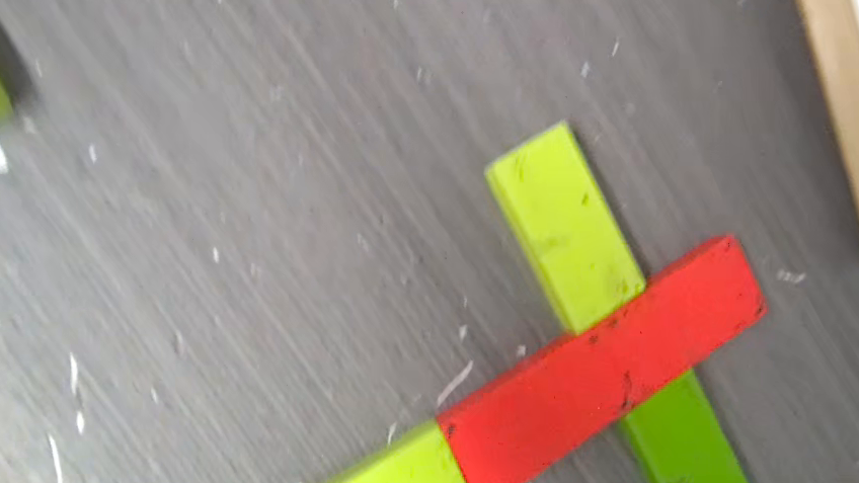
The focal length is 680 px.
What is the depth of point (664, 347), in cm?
22.9
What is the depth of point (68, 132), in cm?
20.2
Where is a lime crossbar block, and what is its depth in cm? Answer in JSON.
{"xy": [544, 186], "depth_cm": 22.3}
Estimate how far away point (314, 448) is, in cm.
21.5
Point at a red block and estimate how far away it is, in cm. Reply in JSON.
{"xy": [605, 368], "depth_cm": 22.4}
